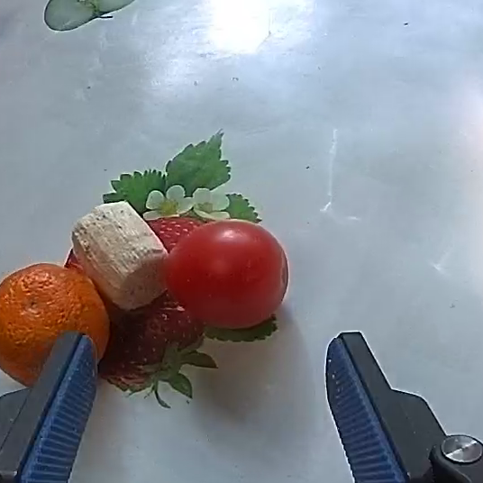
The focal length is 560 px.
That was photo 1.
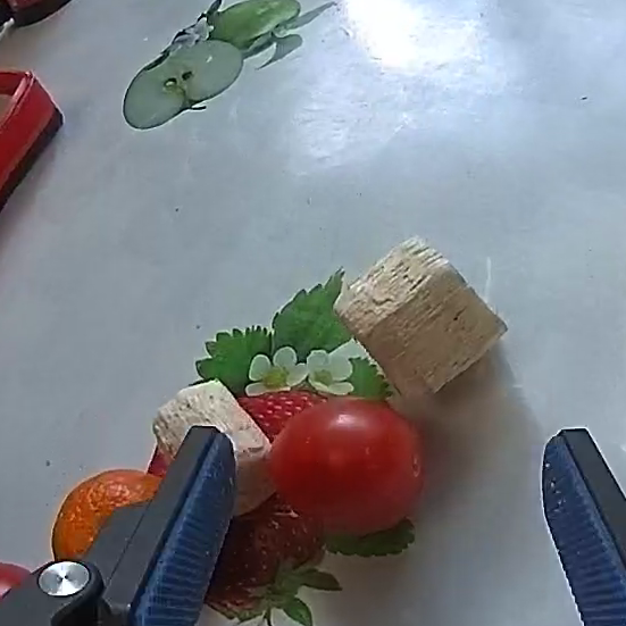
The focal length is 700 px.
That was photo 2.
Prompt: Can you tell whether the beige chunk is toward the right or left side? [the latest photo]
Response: right

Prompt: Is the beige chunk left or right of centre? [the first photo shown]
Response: left

